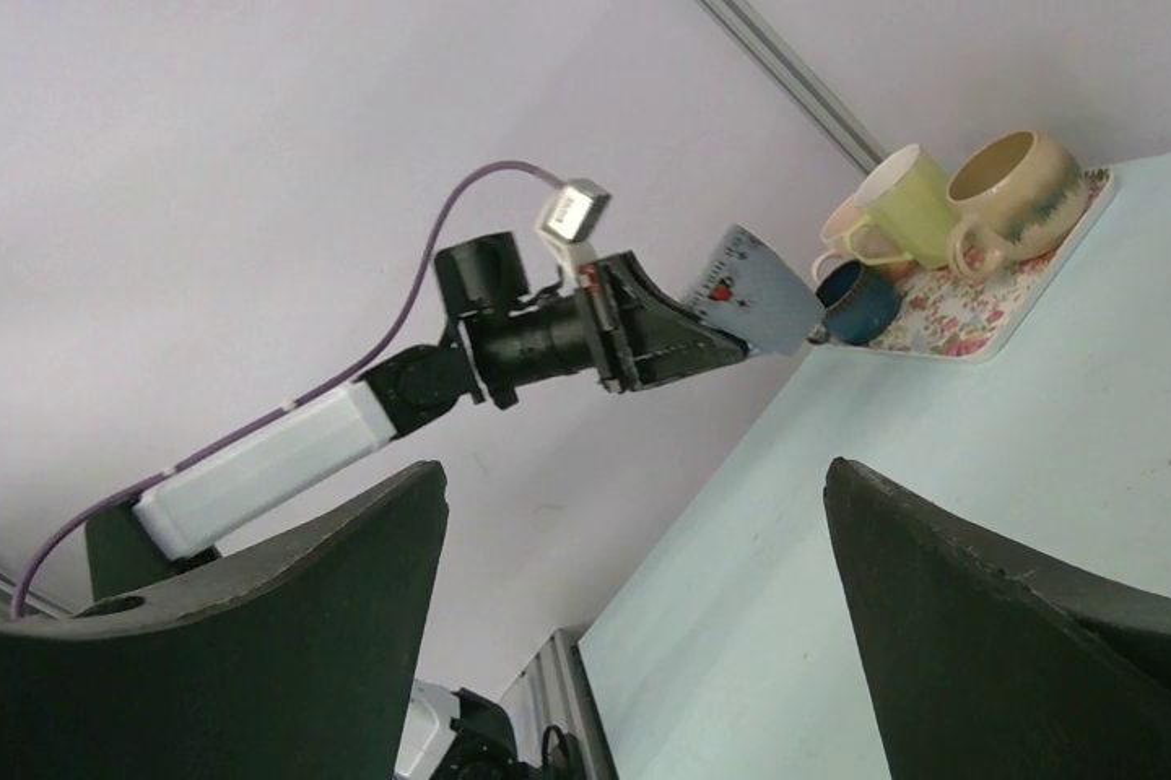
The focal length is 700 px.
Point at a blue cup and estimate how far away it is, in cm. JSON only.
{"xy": [859, 299], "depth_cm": 72.6}
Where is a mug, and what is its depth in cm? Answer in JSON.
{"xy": [1018, 187], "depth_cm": 56.2}
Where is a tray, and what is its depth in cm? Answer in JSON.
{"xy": [955, 324], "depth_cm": 64.7}
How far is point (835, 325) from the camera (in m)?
0.753
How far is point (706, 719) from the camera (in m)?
0.571
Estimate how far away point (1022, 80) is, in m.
0.630
